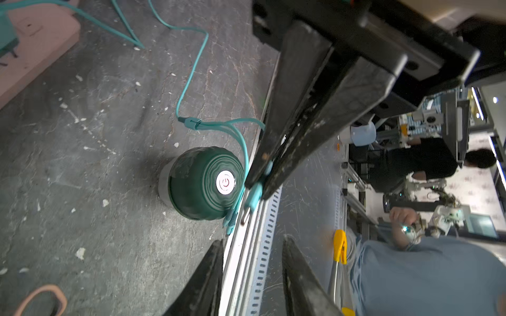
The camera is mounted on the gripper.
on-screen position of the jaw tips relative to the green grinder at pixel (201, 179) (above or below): below
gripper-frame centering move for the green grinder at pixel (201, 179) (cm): 5.4 left; 2.0 down
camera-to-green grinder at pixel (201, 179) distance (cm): 18.5
